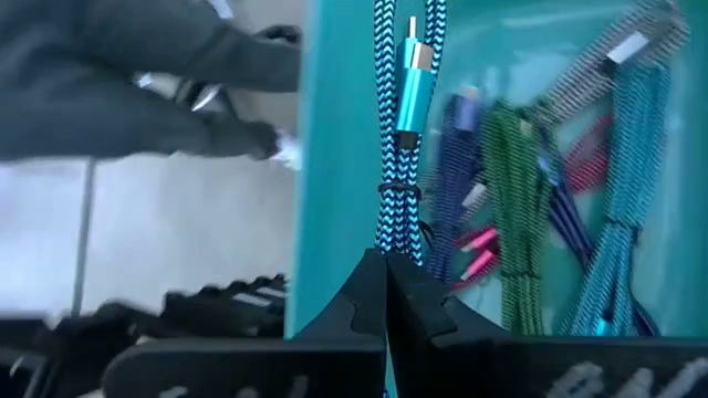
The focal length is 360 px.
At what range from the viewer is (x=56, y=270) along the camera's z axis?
5.510ft

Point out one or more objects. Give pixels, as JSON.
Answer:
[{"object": "teal braided cable", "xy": [396, 135]}]

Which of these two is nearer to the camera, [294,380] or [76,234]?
[294,380]

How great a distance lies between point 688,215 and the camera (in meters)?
0.188

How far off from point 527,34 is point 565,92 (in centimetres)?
4.7

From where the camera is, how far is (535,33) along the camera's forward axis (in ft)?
0.717

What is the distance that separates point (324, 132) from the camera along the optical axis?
15.7 cm

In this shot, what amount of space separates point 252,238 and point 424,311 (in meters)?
1.237

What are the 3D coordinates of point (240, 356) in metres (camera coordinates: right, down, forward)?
(-0.011, 0.015, 0.034)

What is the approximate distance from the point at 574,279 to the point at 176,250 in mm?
1450

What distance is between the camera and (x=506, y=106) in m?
0.200

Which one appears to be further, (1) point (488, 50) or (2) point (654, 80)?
(1) point (488, 50)

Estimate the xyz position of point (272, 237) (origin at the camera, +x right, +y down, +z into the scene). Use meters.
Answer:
(-0.270, 0.120, 1.213)

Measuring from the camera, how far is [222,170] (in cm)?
130.5

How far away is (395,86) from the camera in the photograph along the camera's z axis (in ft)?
0.372

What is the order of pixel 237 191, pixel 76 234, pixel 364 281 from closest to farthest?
1. pixel 364 281
2. pixel 237 191
3. pixel 76 234

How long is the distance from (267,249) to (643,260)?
1127mm

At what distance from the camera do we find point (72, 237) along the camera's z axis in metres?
1.636
